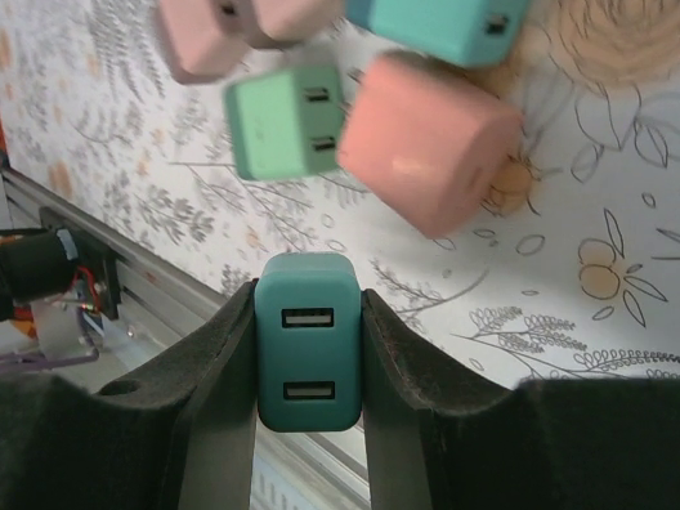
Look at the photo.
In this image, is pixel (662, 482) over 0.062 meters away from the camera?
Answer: No
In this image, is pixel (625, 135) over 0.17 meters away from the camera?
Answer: No
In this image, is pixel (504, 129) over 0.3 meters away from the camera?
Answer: No
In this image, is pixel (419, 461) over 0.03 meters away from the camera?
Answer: Yes
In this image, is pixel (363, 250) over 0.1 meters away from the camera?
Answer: Yes
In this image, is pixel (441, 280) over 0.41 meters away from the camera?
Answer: No
